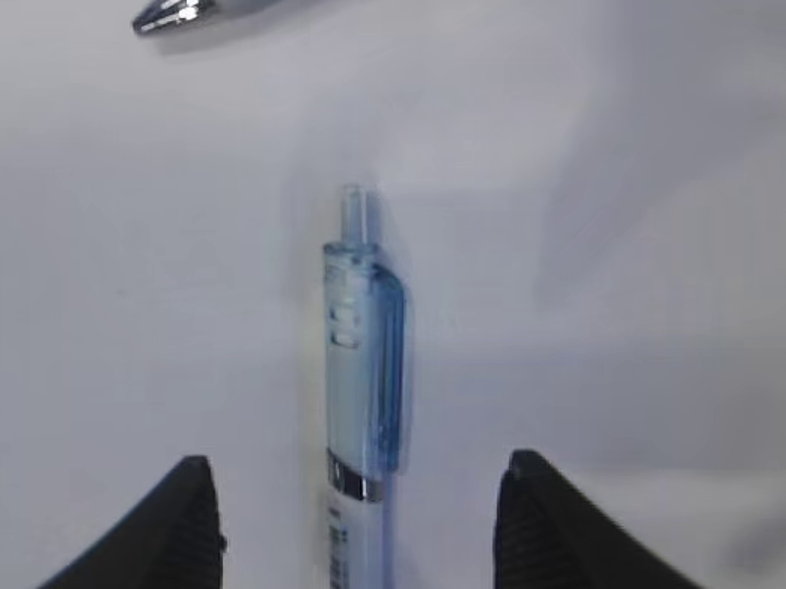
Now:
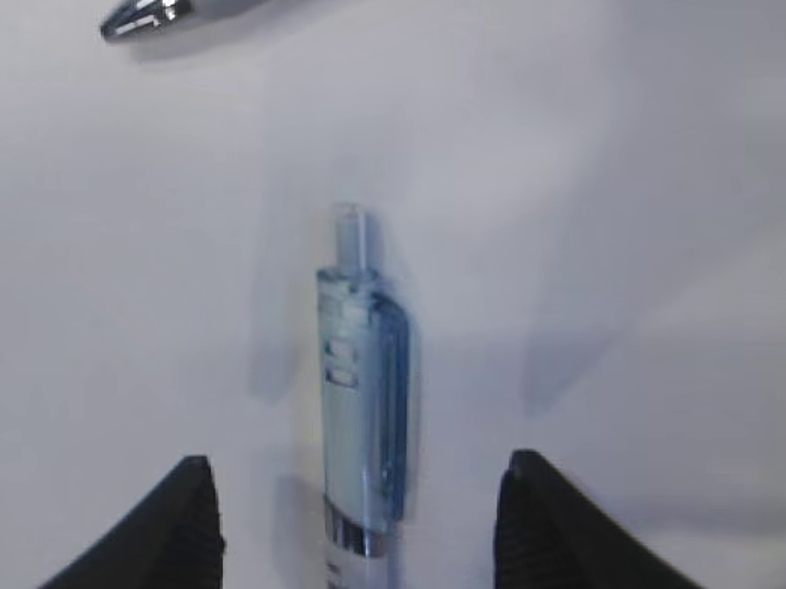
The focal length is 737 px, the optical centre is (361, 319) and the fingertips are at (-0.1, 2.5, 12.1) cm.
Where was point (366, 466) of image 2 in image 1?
[365, 419]
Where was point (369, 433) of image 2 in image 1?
[368, 389]
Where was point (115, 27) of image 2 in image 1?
[142, 25]
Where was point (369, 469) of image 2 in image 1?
[368, 422]
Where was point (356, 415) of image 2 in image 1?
[356, 373]
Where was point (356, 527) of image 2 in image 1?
[355, 475]
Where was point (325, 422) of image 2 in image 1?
[329, 381]
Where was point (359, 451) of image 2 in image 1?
[358, 406]
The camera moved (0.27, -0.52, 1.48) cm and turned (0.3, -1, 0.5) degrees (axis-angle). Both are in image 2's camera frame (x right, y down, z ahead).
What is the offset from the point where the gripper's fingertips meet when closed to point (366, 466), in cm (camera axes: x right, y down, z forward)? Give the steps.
In image 1: (365, 419)
Lens distortion: small
With the camera's turn undone = (365, 419) rotated by (-0.3, 1, -0.5) degrees = (379, 423)
Shift in y = 423 - 466 = -43 px
Pixels from centre = 423 - 319 = 104 px
Depth = (focal length * move down - pixels from centre * move ahead) / shift = (737 * (-0.52) - 104 * 1.48) / (-43) = (-383.24 - 153.92) / (-43) = -537.16 / (-43) = 12.5 cm
Right of the camera = (x - centre x) * depth / focal length = (366 - 361) * 12.5 / 737 = 0.1 cm
Down from the camera = (y - centre y) * depth / focal length = (466 - 319) * 12.5 / 737 = 2.5 cm
From the fingertips = (right, down, depth) - fingertips = (0.1, 2.5, 12.5) - (-0.1, 2.5, 12.1) = (0.2, 0.0, 0.4) cm
Between the fingers? yes
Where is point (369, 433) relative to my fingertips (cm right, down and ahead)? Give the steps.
In image 1: (368, 389)
Lens distortion: small
With the camera's turn undone = (368, 389) rotated by (-0.3, 1, -0.5) degrees = (382, 393)
Shift in y = 393 - 433 = -40 px
Pixels from centre = 393 - 319 = 74 px
Depth = (focal length * move down - pixels from centre * move ahead) / shift = (737 * (-0.52) - 74 * 1.48) / (-40) = (-383.24 - 109.52) / (-40) = -492.76 / (-40) = 12.3 cm
Right of the camera = (x - centre x) * depth / focal length = (369 - 361) * 12.3 / 737 = 0.1 cm
Down from the camera = (y - centre y) * depth / focal length = (433 - 319) * 12.3 / 737 = 1.9 cm
From the fingertips = (right, down, depth) - fingertips = (0.1, 1.9, 12.3) - (-0.1, 2.5, 12.1) = (0.2, -0.6, 0.2) cm
Between the fingers? yes
